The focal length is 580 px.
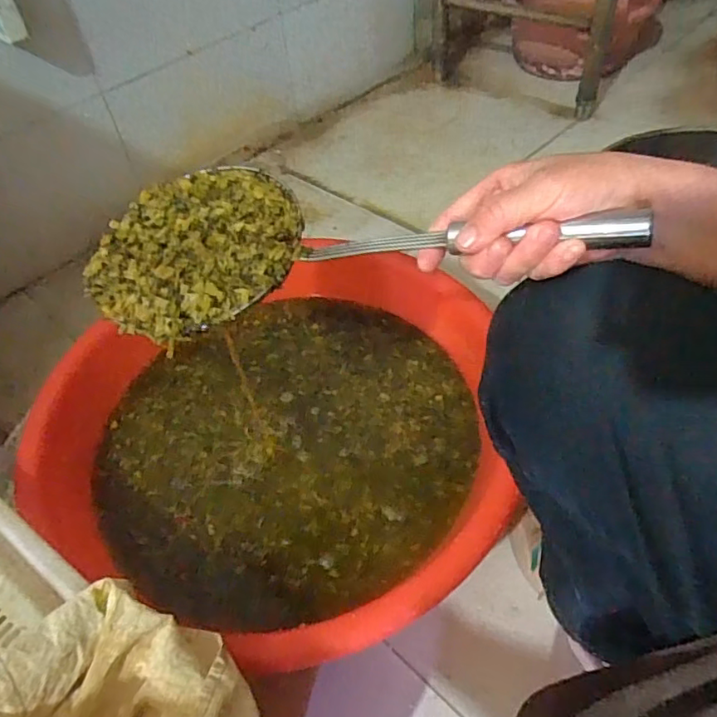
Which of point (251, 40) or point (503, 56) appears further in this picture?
point (503, 56)

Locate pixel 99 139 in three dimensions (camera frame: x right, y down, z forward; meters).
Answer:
(-0.482, -0.408, 1.070)

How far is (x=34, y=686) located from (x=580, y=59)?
1.574m

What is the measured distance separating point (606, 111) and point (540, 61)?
21.7 cm

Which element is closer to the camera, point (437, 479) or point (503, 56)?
point (437, 479)

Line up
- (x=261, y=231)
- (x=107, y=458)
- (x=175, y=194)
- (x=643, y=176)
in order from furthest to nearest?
1. (x=107, y=458)
2. (x=175, y=194)
3. (x=261, y=231)
4. (x=643, y=176)

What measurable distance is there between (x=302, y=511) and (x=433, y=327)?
1.009ft

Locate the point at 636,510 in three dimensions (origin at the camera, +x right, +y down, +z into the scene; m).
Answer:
(0.164, 0.090, 0.341)

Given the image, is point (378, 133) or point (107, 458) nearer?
point (107, 458)

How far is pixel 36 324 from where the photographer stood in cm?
105.4

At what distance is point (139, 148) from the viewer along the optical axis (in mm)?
1173

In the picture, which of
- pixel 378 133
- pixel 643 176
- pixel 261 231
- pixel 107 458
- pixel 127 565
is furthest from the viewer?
pixel 378 133

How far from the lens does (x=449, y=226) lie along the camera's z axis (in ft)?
1.202

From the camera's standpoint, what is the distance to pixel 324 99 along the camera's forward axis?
1417 millimetres

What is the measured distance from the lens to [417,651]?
0.611m

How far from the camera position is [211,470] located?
0.689 meters

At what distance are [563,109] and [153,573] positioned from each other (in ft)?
4.263

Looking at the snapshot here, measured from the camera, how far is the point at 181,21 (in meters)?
1.083

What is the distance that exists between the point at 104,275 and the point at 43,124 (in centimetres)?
75.7

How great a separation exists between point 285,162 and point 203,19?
1.039 ft

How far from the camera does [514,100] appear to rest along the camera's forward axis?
4.572 feet

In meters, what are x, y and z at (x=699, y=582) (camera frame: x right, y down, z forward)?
(0.187, 0.123, 0.316)

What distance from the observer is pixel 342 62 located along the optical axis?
4.680 ft
